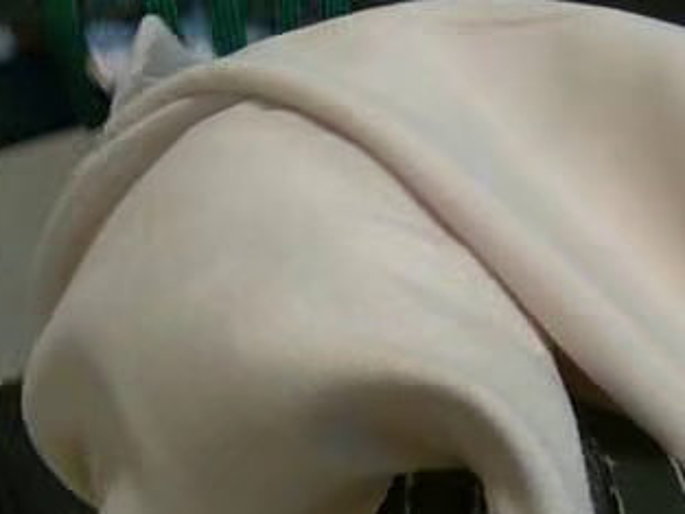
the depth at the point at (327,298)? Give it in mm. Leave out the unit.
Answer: 80
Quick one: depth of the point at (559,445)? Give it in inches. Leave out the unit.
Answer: 2.5
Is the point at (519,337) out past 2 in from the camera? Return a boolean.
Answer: true
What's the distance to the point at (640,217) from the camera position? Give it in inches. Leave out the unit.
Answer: 4.1
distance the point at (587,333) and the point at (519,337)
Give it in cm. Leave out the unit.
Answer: 0.6
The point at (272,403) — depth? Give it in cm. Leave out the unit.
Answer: 7.7
